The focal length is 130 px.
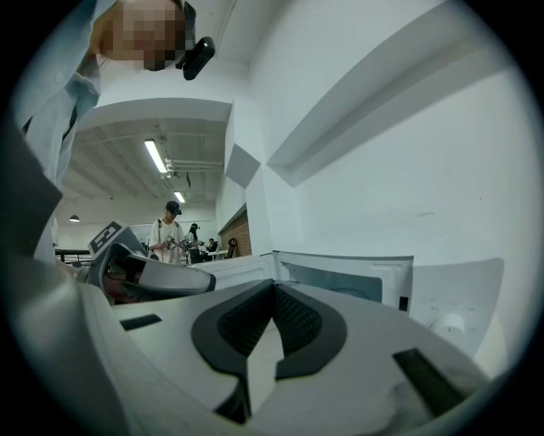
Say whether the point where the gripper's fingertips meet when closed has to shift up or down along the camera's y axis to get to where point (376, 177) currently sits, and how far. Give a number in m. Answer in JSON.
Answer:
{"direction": "up", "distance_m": 0.177}

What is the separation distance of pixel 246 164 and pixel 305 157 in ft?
1.161

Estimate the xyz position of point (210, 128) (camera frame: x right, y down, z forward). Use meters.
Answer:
(-1.063, -1.486, 1.816)

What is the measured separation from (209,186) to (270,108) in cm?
345.4

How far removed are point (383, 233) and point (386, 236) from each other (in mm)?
12

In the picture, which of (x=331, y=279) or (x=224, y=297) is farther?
(x=331, y=279)

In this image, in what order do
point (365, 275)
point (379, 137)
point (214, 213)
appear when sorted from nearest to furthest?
1. point (365, 275)
2. point (379, 137)
3. point (214, 213)

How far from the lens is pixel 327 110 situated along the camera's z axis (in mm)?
369

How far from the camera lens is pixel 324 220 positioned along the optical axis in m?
0.561

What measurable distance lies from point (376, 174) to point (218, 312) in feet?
1.648

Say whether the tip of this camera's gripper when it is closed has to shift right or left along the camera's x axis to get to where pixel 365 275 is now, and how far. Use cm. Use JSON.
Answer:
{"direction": "right", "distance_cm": 13.9}

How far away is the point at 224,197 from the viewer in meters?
2.381

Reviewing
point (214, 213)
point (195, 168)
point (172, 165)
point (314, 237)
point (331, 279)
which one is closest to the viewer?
point (331, 279)

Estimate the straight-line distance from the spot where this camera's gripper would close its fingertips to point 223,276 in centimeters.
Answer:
26.2

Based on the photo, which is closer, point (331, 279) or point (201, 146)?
point (331, 279)

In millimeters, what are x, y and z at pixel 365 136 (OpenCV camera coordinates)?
(325, -275, 349)

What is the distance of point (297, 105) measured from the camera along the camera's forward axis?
1.370ft

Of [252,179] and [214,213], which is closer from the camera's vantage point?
[252,179]

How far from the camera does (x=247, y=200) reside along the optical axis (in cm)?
95.5

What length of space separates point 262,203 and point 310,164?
0.327 meters

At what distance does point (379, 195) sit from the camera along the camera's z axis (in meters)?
0.343

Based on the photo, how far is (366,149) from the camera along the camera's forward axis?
0.357 metres

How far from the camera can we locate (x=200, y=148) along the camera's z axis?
2.219m

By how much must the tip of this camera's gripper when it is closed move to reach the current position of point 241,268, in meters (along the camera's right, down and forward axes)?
(-0.077, 0.091, 0.222)

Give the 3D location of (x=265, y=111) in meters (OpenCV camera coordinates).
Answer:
(-0.045, -0.641, 0.670)

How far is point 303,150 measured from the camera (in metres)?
0.610

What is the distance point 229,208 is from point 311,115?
1846 mm
